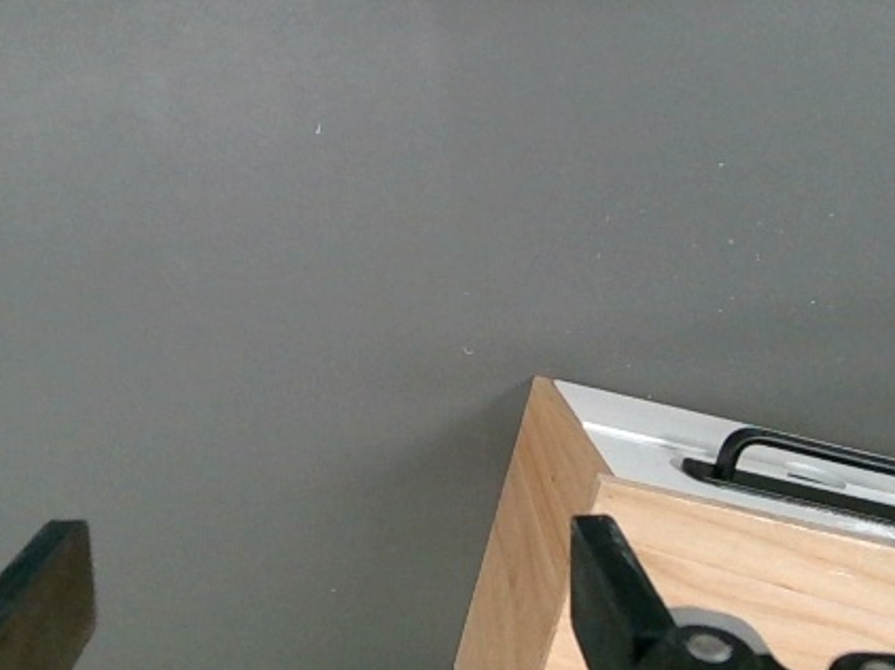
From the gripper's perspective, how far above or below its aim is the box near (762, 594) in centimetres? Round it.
Down 14 centimetres
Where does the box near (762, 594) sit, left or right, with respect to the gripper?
Right
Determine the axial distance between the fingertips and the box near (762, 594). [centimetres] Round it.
About 26 centimetres
